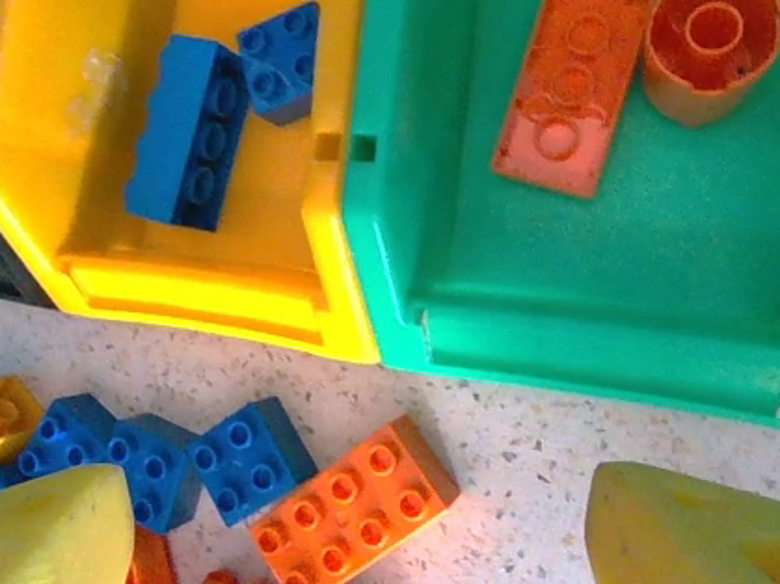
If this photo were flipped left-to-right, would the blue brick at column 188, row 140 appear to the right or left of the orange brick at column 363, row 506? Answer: right
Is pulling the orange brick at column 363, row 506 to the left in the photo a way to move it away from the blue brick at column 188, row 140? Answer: no
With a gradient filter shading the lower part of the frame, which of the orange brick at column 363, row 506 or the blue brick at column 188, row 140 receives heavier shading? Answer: the orange brick
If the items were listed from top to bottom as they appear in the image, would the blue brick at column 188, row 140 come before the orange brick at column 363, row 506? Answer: yes
